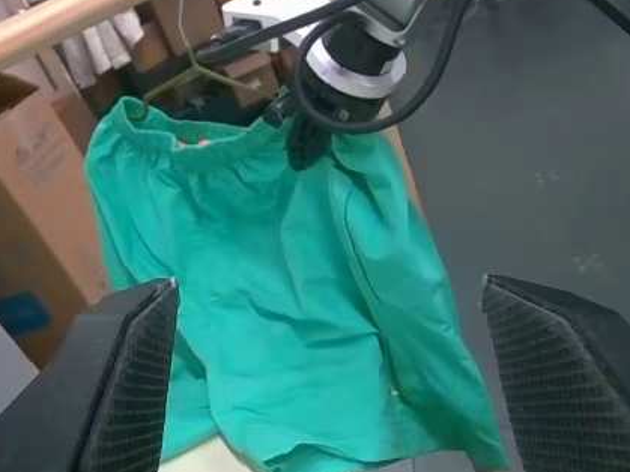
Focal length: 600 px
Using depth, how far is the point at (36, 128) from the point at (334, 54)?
About 82.9cm
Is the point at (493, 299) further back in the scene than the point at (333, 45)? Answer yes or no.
No
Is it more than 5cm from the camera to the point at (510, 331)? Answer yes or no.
Yes
